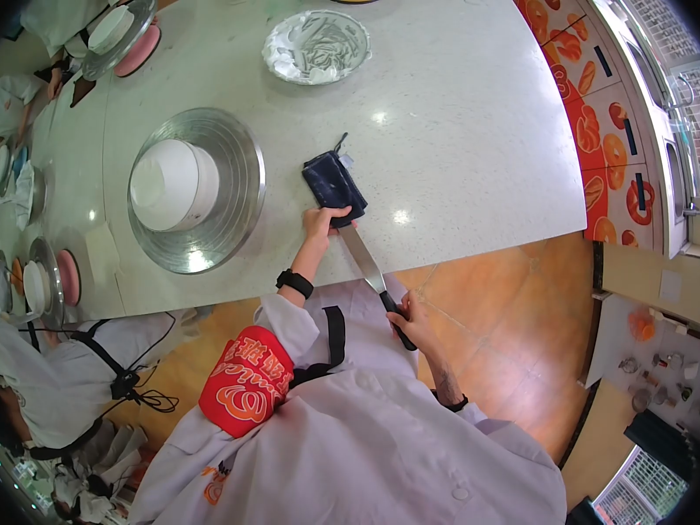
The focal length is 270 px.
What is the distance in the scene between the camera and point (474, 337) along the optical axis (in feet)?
4.921

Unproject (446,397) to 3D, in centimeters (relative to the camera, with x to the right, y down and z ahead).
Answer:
(16.3, 23.0, 39.4)

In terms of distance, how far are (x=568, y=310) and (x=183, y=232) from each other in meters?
2.293

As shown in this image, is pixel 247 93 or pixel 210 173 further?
pixel 247 93

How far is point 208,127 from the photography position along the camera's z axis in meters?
0.376

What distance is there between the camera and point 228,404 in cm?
23.3

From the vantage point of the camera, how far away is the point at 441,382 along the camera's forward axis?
15.94 inches

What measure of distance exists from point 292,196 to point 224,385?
390 mm

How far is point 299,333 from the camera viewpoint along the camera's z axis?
347 millimetres

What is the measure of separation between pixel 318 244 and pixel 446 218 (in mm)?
285

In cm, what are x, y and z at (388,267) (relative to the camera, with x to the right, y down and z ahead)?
(8.2, 1.0, 56.5)

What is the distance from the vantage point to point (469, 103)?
0.519m

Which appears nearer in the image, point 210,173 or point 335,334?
point 210,173

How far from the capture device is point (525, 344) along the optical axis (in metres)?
1.517

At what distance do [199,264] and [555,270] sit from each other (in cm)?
197.0

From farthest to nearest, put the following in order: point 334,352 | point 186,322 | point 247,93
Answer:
point 186,322
point 247,93
point 334,352

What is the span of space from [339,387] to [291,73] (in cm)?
55.9

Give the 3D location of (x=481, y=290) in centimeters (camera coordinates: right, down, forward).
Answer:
(77.1, 16.6, 144.4)

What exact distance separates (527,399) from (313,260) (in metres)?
2.165

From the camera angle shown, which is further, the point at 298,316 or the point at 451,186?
the point at 451,186

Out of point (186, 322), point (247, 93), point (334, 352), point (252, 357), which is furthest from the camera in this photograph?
point (186, 322)

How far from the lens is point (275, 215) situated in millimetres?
538

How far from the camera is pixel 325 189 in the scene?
511 millimetres
